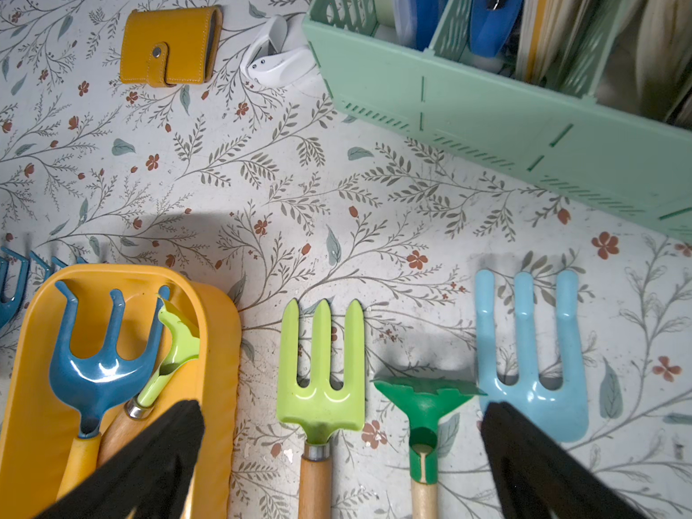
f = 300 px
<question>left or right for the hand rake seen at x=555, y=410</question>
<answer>Right!</answer>
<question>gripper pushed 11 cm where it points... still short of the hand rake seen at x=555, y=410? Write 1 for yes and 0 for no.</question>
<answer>0</answer>
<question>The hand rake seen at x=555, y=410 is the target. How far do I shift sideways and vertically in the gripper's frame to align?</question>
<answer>13.8 cm right; 9.1 cm down</answer>
